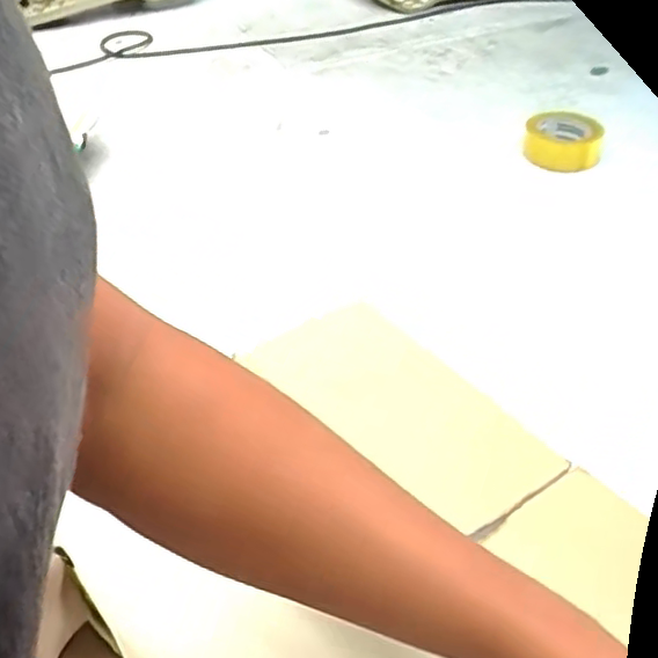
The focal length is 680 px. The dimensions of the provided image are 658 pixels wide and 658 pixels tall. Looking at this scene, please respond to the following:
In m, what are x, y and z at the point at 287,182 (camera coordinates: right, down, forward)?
(-0.075, -0.266, 1.231)

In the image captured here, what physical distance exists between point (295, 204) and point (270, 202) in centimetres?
4.8

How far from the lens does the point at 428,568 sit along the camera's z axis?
26.7cm

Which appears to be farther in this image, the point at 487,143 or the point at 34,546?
the point at 487,143

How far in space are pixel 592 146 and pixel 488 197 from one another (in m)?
0.194

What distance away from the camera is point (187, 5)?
1.950m

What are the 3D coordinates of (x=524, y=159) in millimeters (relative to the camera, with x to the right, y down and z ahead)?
(284, -247, 988)

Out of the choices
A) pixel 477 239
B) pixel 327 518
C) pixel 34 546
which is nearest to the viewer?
pixel 34 546

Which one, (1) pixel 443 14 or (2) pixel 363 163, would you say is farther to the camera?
(1) pixel 443 14

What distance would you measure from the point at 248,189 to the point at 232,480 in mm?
1039

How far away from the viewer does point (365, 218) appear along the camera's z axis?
125.0cm

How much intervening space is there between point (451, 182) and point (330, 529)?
95.4 cm

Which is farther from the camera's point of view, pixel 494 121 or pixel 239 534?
pixel 494 121

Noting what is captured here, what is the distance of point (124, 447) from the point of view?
276 mm

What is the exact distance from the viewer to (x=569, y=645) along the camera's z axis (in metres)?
0.267

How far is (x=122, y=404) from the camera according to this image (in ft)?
0.907

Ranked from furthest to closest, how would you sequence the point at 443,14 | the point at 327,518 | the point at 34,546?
the point at 443,14
the point at 327,518
the point at 34,546

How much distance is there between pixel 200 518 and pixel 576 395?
3.644ft

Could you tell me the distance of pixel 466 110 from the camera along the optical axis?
1.107m

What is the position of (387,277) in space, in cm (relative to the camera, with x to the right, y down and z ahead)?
(11.1, -9.8, 129.2)

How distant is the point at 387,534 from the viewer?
0.894 ft

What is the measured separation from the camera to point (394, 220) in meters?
1.237

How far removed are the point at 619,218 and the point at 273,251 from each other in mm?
618
